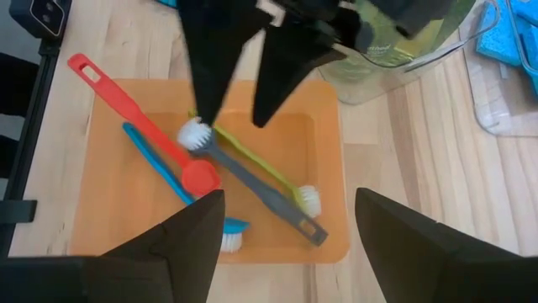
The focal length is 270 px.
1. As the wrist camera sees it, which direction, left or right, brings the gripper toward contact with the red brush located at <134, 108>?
left
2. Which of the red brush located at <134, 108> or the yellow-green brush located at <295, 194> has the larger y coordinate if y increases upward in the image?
the red brush
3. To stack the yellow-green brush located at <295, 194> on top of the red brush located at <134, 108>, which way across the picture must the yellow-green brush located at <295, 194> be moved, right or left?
left
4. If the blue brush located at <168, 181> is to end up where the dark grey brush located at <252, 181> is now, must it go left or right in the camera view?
right
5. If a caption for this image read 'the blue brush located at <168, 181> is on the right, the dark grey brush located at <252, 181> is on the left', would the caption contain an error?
yes
